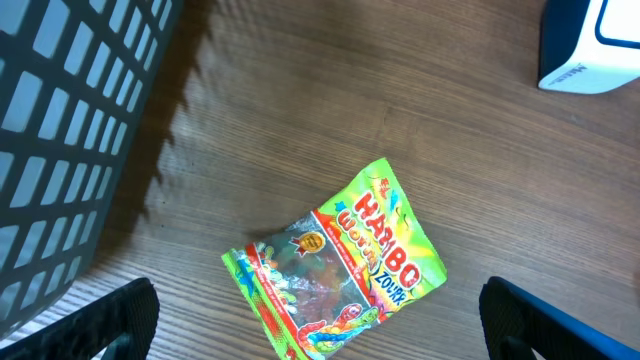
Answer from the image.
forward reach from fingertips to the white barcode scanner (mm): 256
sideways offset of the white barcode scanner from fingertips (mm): right by 250
